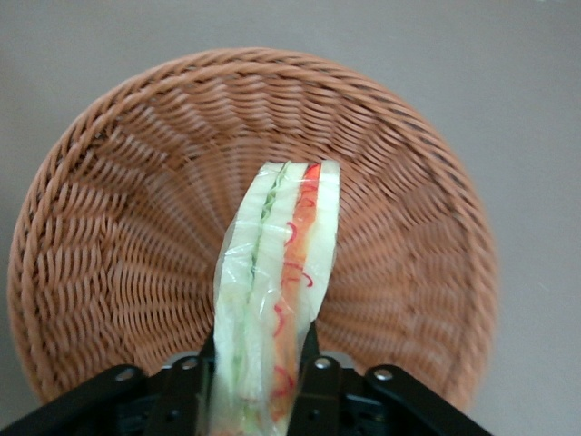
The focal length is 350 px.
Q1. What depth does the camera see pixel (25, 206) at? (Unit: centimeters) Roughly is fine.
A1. 21 cm

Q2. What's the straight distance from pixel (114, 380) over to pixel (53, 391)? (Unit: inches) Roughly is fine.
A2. 6 in

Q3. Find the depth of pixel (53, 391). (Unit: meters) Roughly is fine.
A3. 0.22 m

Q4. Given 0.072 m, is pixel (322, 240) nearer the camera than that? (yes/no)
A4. no

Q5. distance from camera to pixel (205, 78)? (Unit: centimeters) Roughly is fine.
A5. 20 cm

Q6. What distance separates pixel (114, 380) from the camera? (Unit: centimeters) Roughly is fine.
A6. 11 cm

